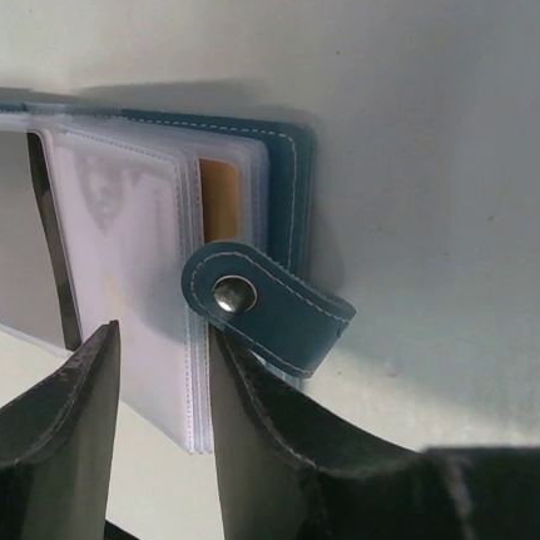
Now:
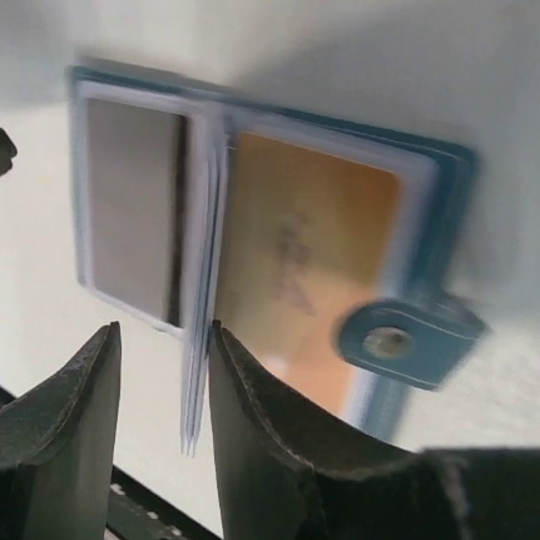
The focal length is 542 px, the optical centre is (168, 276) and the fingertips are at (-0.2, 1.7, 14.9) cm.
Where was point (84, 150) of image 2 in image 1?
out of view
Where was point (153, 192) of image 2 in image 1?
[25, 215]
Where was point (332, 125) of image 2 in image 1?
[166, 121]
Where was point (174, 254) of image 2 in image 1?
[61, 285]
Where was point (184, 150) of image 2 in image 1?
[43, 169]
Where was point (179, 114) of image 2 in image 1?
[30, 132]
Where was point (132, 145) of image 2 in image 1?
out of view
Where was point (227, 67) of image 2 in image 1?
[65, 76]
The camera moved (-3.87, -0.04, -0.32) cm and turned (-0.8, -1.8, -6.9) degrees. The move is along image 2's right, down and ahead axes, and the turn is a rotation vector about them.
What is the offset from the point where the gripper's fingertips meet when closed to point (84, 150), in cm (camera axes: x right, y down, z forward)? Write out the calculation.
Match in image 1: out of view, so can't triangulate
Depth ≈ 22.2 cm
Right of the camera = (x - centre x) · depth / focal length = (84 - 168) · 22.2 / 542 = -3.4 cm
Down from the camera = (y - centre y) · depth / focal length = (150 - 276) · 22.2 / 542 = -5.2 cm
Offset = (right, down, depth) - fingertips = (-3.4, -5.2, 22.2) - (-0.2, 1.7, 14.9) = (-3.2, -6.9, 7.3) cm
Between the fingers? no
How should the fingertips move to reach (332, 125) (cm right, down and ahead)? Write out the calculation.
Match in image 1: (166, 121)
Lens distortion: small
Without the rotation = (166, 121) rotated by (0.8, 1.8, 6.9) degrees = (202, 115)
Shift in x = 202 - 332 = -130 px
Pixels from centre = 202 - 168 = 34 px
Depth = (focal length · move right - pixels from centre · move ahead) / shift = (542 · (-3.87) - 34 · (-0.32)) / (-130) = (-2097.54 - (-10.88)) / (-130) = -2086.66 / (-130) = 16.1 cm
Right of the camera = (x - centre x) · depth / focal length = (332 - 168) · 16.1 / 542 = 4.9 cm
Down from the camera = (y - centre y) · depth / focal length = (125 - 276) · 16.1 / 542 = -4.5 cm
Offset = (right, down, depth) - fingertips = (4.9, -4.5, 16.1) - (-0.2, 1.7, 14.9) = (5.1, -6.2, 1.2) cm
Between the fingers? no
